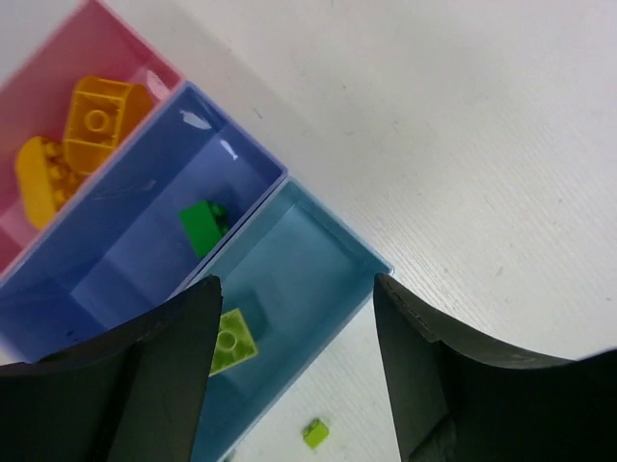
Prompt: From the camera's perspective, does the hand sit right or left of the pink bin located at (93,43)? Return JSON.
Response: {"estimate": "right"}

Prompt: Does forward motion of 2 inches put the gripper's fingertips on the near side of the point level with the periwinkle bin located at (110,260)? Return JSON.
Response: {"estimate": true}

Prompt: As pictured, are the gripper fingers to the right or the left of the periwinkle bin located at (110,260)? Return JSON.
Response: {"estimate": "right"}

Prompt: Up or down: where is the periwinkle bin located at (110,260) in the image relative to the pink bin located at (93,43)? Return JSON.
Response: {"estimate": "down"}

